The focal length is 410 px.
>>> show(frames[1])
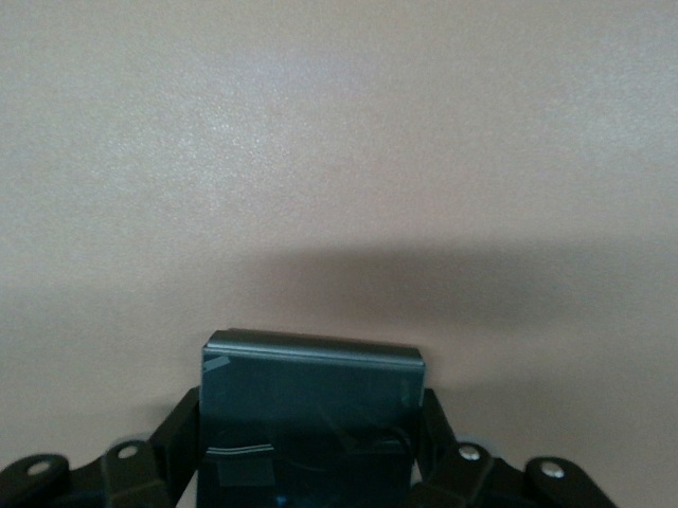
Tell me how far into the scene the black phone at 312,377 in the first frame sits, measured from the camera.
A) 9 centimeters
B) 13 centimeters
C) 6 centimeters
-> B
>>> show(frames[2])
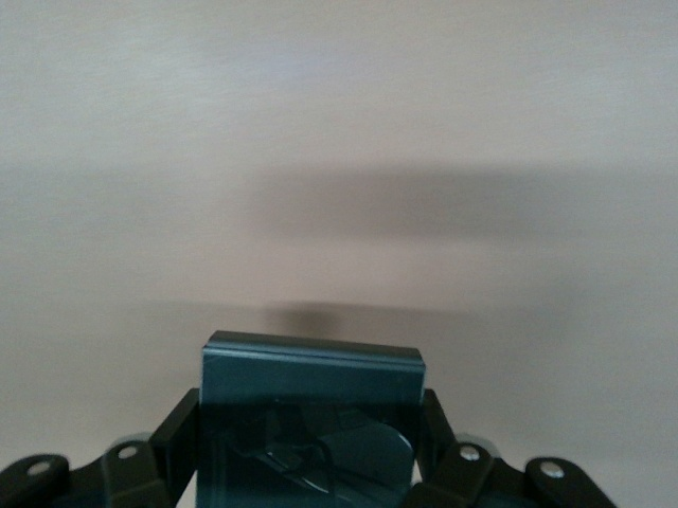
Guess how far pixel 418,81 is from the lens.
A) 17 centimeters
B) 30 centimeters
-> A
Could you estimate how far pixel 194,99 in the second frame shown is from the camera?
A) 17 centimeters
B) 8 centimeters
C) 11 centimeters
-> A
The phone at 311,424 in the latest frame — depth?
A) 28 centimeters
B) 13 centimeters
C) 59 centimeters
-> B
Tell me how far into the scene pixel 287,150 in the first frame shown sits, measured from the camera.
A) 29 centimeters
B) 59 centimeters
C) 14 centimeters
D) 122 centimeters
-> C
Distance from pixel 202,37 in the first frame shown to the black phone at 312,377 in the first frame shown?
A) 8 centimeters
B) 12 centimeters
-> B
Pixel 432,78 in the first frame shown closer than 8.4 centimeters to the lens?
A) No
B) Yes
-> A
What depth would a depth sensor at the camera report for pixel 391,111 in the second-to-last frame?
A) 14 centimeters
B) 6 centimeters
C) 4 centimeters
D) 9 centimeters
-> A
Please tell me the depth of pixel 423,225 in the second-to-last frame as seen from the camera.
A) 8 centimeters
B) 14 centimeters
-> B
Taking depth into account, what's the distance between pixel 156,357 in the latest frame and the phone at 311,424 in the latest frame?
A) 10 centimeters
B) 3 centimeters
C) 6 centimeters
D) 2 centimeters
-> A
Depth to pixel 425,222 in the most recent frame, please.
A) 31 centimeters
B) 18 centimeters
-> B
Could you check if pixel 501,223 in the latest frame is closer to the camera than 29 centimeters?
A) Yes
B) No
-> A
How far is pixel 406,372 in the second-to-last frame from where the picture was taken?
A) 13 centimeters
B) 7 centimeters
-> A
